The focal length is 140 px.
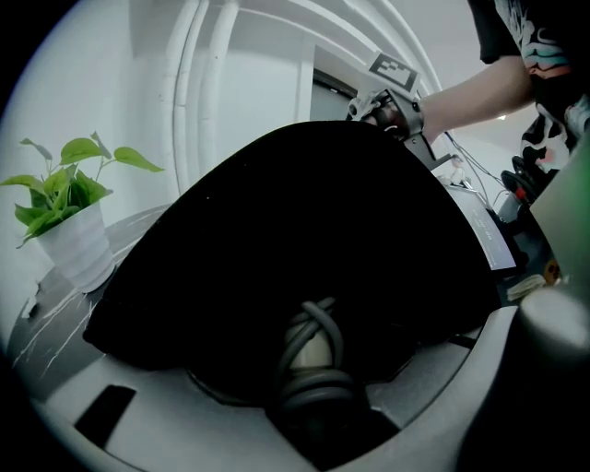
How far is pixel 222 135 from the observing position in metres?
0.57

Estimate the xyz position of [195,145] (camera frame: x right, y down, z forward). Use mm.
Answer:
(-432, -392, 458)

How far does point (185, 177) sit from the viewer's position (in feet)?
1.63

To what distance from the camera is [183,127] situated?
39.3 centimetres

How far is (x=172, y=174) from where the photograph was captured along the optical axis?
44.9 cm

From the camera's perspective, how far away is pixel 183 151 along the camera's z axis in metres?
0.44

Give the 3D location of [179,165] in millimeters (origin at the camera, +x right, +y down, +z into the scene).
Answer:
(-501, -304, 454)

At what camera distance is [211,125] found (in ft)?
1.45

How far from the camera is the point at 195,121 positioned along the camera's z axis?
1.333 ft

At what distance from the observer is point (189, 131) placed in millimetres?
416

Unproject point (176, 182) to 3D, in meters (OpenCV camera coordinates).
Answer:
(-0.524, -0.234, 0.476)

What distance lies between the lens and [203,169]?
51.5 cm
